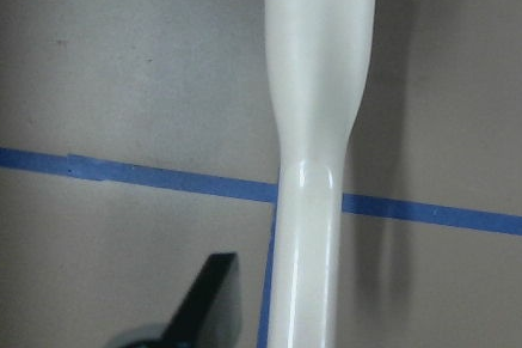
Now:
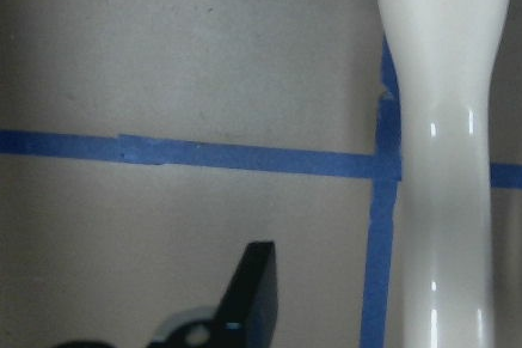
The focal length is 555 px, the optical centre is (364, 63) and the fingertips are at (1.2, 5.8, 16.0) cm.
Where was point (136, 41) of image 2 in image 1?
[88, 80]
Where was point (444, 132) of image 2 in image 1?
[309, 186]
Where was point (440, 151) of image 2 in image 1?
[305, 201]
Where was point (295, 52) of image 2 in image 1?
[217, 98]
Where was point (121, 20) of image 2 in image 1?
[76, 63]
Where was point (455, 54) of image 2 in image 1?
[320, 125]
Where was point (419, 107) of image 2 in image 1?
[292, 164]
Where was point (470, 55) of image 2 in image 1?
[331, 127]
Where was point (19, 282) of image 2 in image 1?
out of view
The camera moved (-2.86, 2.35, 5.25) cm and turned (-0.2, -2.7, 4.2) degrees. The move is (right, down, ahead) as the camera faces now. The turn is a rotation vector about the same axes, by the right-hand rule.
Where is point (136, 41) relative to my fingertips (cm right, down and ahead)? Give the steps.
In image 1: (88, 80)
Lens distortion: small
Without the rotation = (88, 80) rotated by (0.2, 2.7, -4.2) degrees = (122, 96)
Disparity in y = 96 - 41 = 55 px
Pixels from centre = 96 - 63 = 33 px
Depth = (focal length * move down - pixels from centre * move ahead) / disparity = (555 * 2.35 - 33 * 5.25) / 55 = (1304.25 - 173.25) / 55 = 1131 / 55 = 20.6 cm
Right of the camera = (x - centre x) * depth / focal length = (136 - 364) * 20.6 / 555 = -8.5 cm
Down from the camera = (y - centre y) * depth / focal length = (41 - 63) * 20.6 / 555 = -0.8 cm
From the fingertips = (right, down, depth) - fingertips = (-8.5, -0.8, 20.6) - (1.2, 5.8, 16.0) = (-9.7, -6.6, 4.6) cm
Between the fingers? no
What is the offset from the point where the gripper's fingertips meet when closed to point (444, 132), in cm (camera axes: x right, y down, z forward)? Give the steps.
In image 1: (309, 186)
Lens distortion: small
Without the rotation = (309, 186) rotated by (0.2, 2.7, -4.2) degrees = (344, 186)
Disparity in x = 344 - 444 = -100 px
Pixels from centre = 344 - 364 = -20 px
Depth = (focal length * move right - pixels from centre * move ahead) / disparity = (555 * (-2.86) - (-20) * 5.25) / (-100) = (-1587.3 - (-105)) / (-100) = -1482.3 / (-100) = 14.8 cm
Right of the camera = (x - centre x) * depth / focal length = (444 - 364) * 14.8 / 555 = 2.1 cm
Down from the camera = (y - centre y) * depth / focal length = (132 - 63) * 14.8 / 555 = 1.8 cm
From the fingertips = (right, down, depth) - fingertips = (2.1, 1.8, 14.8) - (1.2, 5.8, 16.0) = (0.9, -4.0, -1.2) cm
Between the fingers? no
